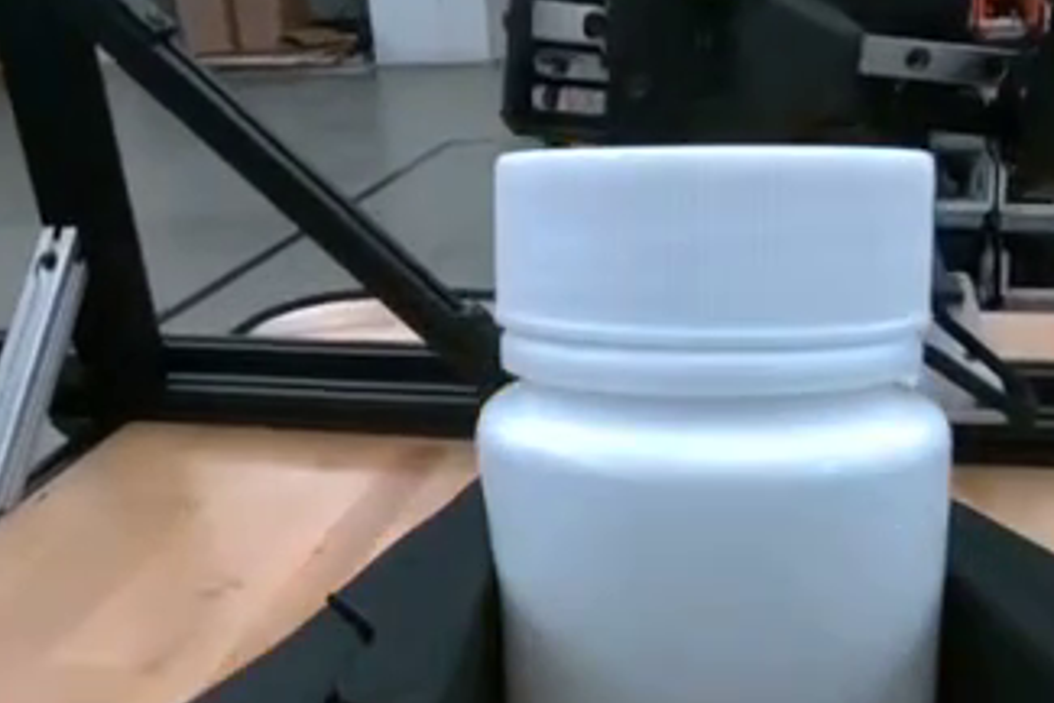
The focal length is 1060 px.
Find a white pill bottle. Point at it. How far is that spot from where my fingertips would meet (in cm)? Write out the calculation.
Where the fingertips would meet: pixel (689, 513), depth ≈ 10.9 cm
White pill bottle: pixel (708, 438), depth ≈ 7.7 cm
Ahead = object depth − fingertip depth = 7.7 − 10.9 = -3.2 cm
Right of the fingertips ≈ -0.2 cm
Down from the fingertips ≈ -1.1 cm
Total distance = √(ahead² + right² + down²) = √((-3.2)² + (-0.2)² + (-1.1)²) = 3.4 cm
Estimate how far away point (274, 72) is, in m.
5.302
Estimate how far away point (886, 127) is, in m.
0.267
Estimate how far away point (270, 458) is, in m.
0.503
